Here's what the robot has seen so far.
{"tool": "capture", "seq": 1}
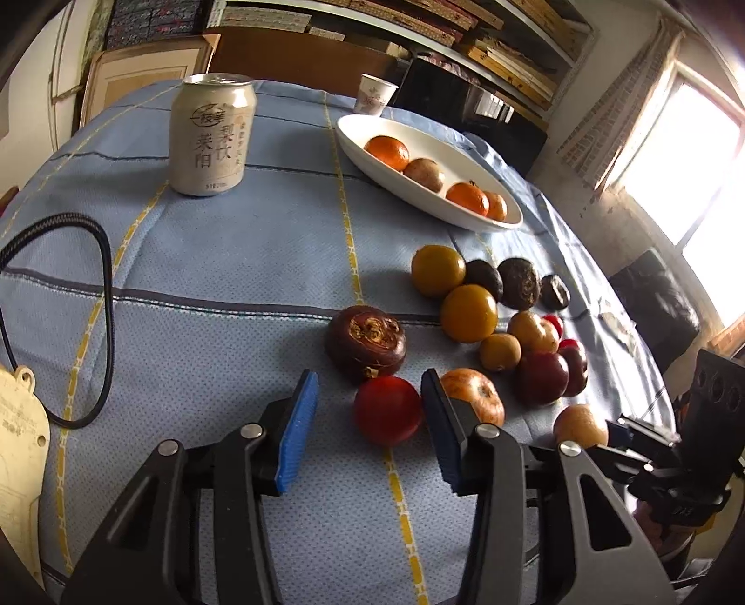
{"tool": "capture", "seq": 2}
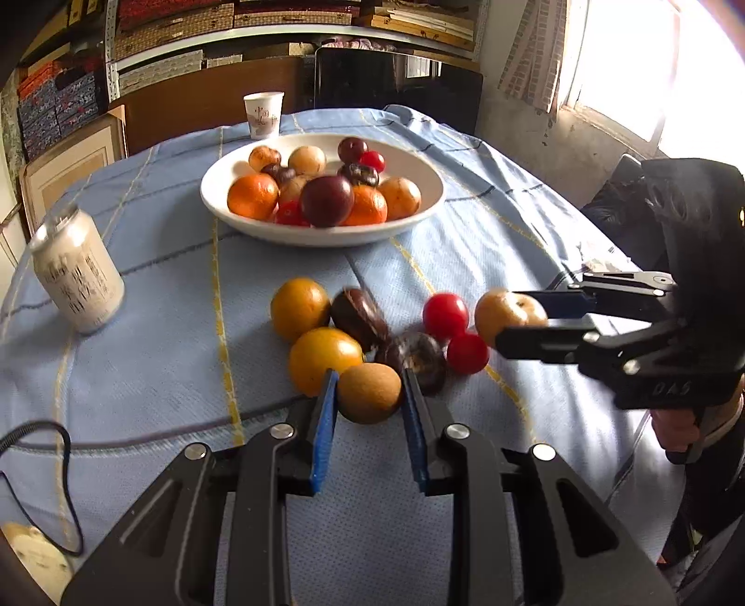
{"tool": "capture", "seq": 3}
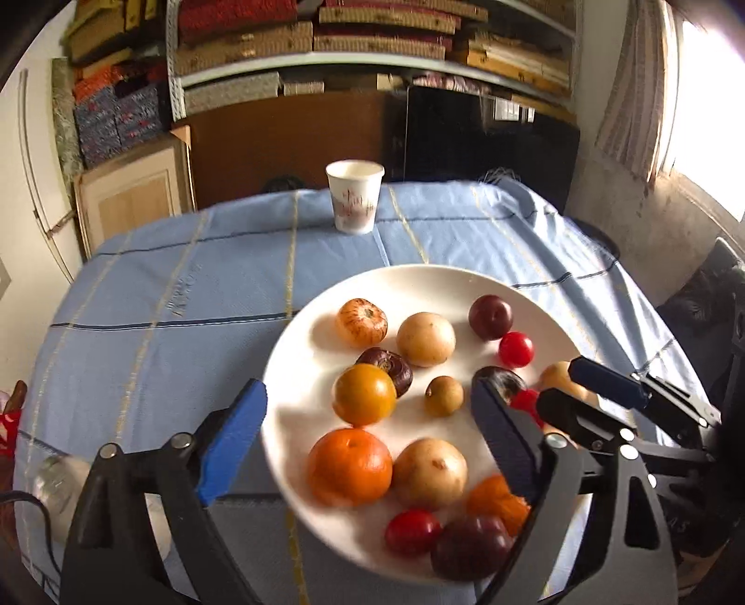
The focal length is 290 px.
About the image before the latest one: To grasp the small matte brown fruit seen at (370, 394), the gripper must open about 1 inch.
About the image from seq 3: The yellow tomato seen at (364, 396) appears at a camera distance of 6 inches.
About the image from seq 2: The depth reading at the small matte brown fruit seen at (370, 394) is 4 inches.
